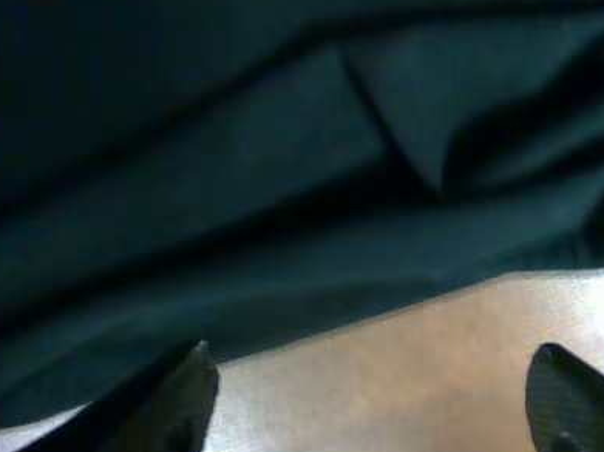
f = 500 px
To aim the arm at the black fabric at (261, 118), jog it 42 millimetres left and 14 millimetres up.
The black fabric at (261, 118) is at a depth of 193 millimetres.
